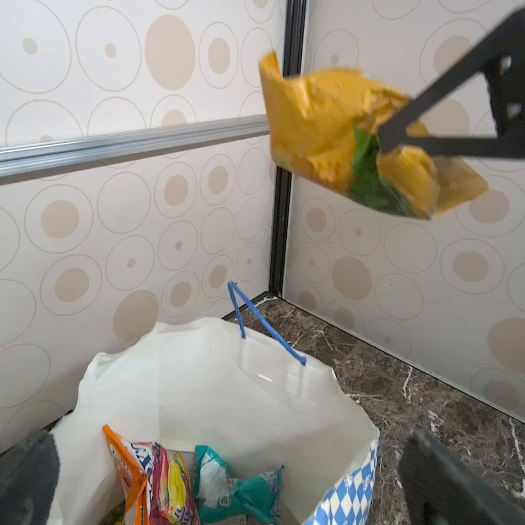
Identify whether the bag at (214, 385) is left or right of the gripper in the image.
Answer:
Left.
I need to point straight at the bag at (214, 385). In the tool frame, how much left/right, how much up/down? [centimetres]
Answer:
Left 2 centimetres / down 26 centimetres.
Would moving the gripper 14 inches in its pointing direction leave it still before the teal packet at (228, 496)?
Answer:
No.
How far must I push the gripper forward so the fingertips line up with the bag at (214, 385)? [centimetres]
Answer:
26 centimetres.
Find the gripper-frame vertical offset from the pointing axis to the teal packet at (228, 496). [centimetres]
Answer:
Down 33 centimetres.
